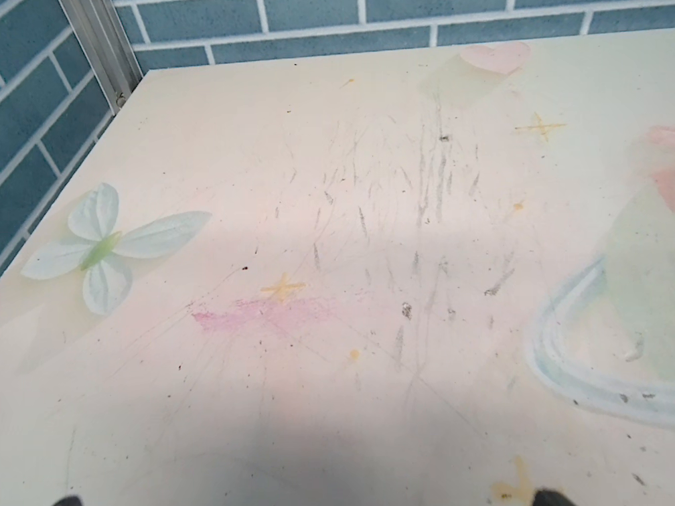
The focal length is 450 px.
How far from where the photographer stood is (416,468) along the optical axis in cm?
17.7

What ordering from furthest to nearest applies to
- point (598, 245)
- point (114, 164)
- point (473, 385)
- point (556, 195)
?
point (114, 164)
point (556, 195)
point (598, 245)
point (473, 385)

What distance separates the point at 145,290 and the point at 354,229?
0.408ft

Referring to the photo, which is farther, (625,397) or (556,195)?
(556,195)

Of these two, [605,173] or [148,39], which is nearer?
[605,173]

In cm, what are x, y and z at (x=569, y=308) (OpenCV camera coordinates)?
(10.6, 2.4, 21.6)

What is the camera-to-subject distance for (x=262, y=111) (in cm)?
35.6

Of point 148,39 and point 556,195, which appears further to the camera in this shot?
point 148,39

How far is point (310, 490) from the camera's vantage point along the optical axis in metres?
0.17

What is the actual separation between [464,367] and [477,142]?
0.15 metres

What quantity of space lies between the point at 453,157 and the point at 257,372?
0.18 meters

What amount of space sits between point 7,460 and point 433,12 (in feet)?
1.38

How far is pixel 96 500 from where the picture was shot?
180mm

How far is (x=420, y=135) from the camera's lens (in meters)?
0.31

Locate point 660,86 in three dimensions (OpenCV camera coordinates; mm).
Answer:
(215, -104, 319)

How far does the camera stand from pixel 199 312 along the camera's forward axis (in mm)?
236

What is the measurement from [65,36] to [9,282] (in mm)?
258

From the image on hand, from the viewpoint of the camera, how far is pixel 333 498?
17.2 centimetres

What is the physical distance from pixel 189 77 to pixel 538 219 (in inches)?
12.58

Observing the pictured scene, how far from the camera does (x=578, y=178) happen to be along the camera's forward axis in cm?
27.1

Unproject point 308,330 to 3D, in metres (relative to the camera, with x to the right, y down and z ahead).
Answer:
(-0.015, 0.036, 0.222)

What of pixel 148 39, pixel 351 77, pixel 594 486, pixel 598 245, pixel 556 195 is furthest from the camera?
pixel 148 39

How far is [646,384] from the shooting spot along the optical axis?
191 mm
